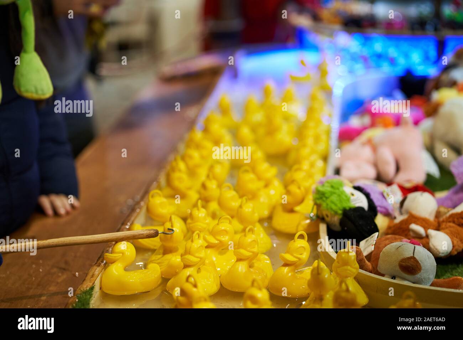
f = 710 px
Question: How long would a straight line from the surface at (27, 141) to the yellow rubber duck @ (248, 264) be?
Answer: about 1.6 feet

Question: How long would a straight line from the green-haired plush toy @ (346, 210) to the plush toy @ (386, 155) be?
Answer: about 1.0 feet

Question: How long would a straight line from the surface at (331, 229) to the surface at (366, 89) be?
Answer: about 2.8 feet

Question: Between the green-haired plush toy @ (346, 210) and the plush toy @ (386, 155), what's closest to the camera?
Answer: the green-haired plush toy

Question: Can you tell how far the surface at (27, 141) is from the camera?
Answer: about 4.3 feet

Question: distance from camera to the yellow rubber duck @ (248, 264)?
Answer: about 3.7 feet

Question: Find the depth of the surface at (422, 35).
Answer: about 6.2 feet

Question: From the camera, how far is the surface at (366, 89)?
Answer: about 6.6 feet

